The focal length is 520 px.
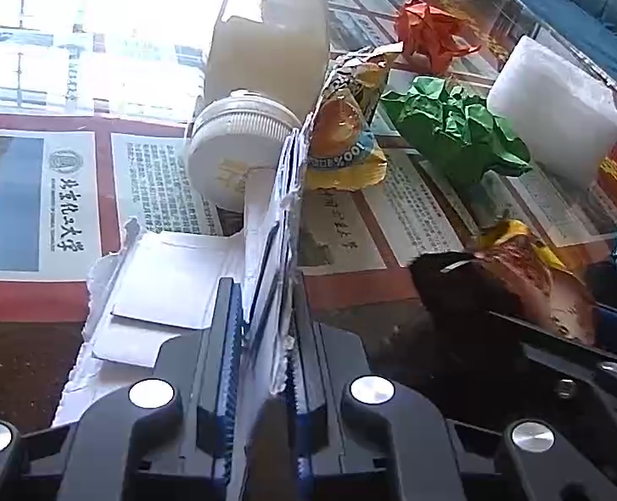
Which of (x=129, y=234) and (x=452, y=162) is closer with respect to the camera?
(x=129, y=234)

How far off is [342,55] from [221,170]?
0.583ft

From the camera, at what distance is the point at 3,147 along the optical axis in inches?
6.63

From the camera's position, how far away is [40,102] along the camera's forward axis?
191 mm

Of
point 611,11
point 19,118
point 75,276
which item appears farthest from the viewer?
point 611,11

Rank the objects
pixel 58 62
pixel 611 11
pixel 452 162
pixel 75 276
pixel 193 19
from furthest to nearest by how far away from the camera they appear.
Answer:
pixel 611 11 > pixel 193 19 > pixel 452 162 > pixel 58 62 > pixel 75 276

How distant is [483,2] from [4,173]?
0.59m

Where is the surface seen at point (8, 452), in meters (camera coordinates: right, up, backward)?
(-0.042, -0.032, -0.064)

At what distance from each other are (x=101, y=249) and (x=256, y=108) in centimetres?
6.8

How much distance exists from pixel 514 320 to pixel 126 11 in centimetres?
25.5

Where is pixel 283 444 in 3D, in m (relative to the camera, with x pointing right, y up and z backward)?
(-0.006, -0.055, -0.140)

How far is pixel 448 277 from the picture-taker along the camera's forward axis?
6.00 inches

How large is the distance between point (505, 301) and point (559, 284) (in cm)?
3.2

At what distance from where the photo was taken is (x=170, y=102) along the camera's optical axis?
0.22 metres

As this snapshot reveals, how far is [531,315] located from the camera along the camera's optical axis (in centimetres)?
15.2

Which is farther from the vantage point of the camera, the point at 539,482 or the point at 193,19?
the point at 193,19

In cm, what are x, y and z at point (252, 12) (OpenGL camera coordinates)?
(-2.1, 9.2, -18.7)

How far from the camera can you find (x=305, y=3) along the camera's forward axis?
0.676ft

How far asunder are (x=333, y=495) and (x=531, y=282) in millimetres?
112

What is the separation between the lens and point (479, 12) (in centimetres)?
51.8

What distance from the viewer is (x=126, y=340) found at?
0.12 meters

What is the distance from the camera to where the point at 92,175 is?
17.7cm
